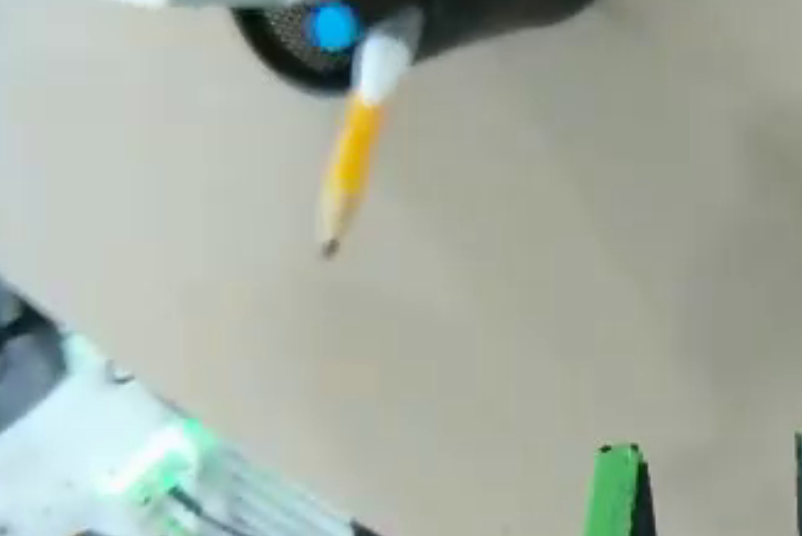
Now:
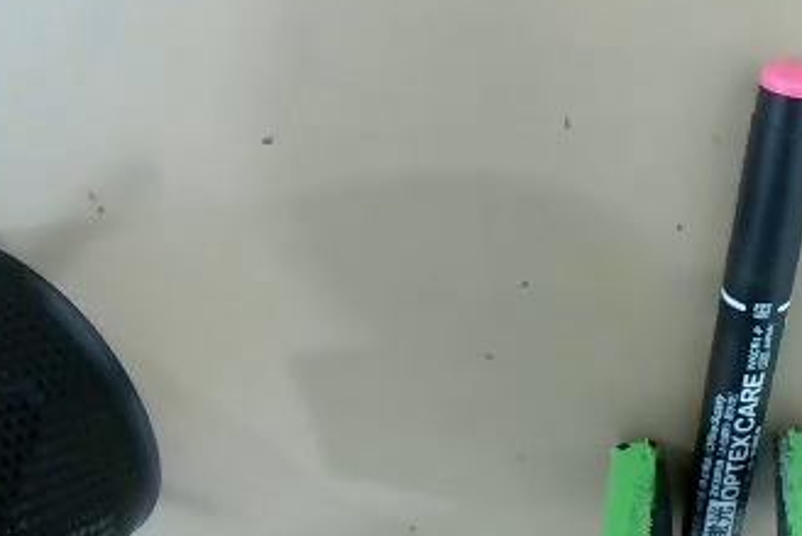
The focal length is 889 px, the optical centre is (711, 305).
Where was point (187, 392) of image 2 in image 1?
out of view
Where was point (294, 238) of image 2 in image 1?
out of view
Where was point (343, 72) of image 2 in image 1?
out of view
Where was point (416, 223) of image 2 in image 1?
out of view
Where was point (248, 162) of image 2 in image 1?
out of view
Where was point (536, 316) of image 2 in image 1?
out of view
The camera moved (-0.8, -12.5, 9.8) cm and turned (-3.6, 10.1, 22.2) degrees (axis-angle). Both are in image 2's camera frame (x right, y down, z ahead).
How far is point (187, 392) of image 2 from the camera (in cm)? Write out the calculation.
Same point in image 1: out of view, so can't triangulate
Depth by eye: about 14.3 cm
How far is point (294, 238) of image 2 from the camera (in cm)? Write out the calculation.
Same point in image 1: out of view, so can't triangulate
Depth by eye: about 12.7 cm
